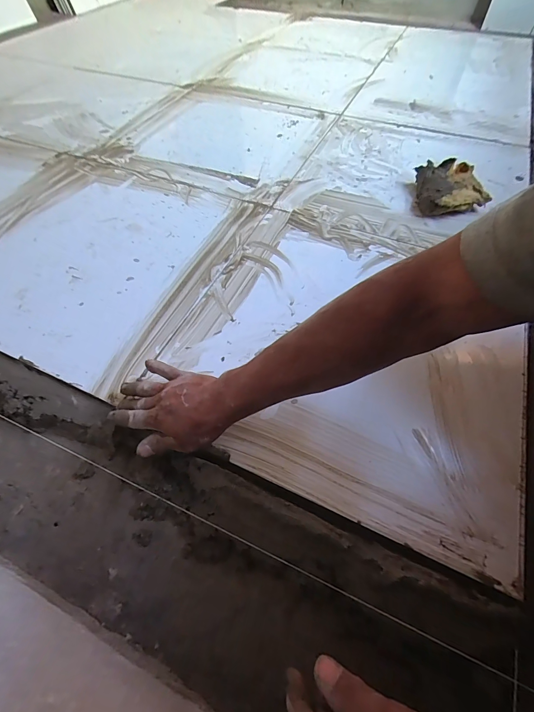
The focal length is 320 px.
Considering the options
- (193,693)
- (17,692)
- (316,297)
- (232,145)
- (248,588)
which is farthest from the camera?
(232,145)

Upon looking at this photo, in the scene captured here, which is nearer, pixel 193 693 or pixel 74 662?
pixel 74 662

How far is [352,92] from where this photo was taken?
3.483ft

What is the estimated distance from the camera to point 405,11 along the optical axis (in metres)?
1.586

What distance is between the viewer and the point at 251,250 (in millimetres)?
605

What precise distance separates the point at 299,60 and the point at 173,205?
3.259 feet

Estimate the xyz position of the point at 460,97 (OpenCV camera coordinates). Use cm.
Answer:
(58.1, -77.7, 95.2)

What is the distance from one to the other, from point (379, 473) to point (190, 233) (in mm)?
543

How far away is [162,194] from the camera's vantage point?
70.4 cm

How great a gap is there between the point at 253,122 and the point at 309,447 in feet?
3.105

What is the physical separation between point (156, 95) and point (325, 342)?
1200mm

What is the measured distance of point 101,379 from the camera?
1.486ft

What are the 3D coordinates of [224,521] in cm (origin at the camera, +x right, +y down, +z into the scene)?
(-4.9, 18.9, 36.2)

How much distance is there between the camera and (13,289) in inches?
21.38

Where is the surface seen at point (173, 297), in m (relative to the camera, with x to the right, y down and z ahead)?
(-0.158, -0.098, 0.535)

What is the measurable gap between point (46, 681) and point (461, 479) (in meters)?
0.415

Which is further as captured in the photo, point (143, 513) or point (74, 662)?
point (143, 513)

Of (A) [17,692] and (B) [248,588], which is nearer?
(A) [17,692]

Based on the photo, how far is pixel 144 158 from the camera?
80.4 centimetres

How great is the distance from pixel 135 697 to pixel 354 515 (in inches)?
9.51

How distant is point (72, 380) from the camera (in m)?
0.451

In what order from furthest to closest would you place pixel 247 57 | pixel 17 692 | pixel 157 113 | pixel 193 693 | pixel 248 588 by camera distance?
pixel 247 57, pixel 157 113, pixel 248 588, pixel 193 693, pixel 17 692

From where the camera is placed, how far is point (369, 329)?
26.9cm
